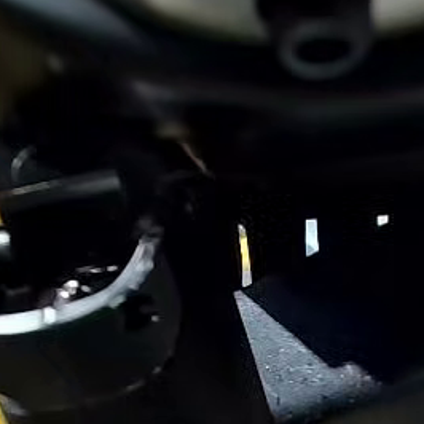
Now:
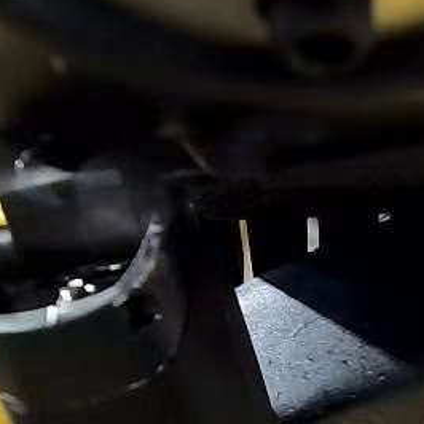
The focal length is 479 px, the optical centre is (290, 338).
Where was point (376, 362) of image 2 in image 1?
moved
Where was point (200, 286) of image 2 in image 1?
on the gripper
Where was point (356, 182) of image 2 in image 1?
on the gripper
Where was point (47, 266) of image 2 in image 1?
on the gripper
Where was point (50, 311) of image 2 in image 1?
on the gripper
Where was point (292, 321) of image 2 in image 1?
moved
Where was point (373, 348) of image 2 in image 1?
moved
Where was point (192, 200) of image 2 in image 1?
on the gripper
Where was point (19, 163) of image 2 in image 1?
on the gripper
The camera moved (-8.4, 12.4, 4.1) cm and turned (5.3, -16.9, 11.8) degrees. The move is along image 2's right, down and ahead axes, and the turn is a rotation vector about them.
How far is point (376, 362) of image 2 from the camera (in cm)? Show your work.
In image 1: it moved, so can't triangulate
Estimated depth ≈ 8.1 cm
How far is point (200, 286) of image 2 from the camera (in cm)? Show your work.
In image 1: it moves with the camera, so can't triangulate
Estimated depth ≈ 6.1 cm
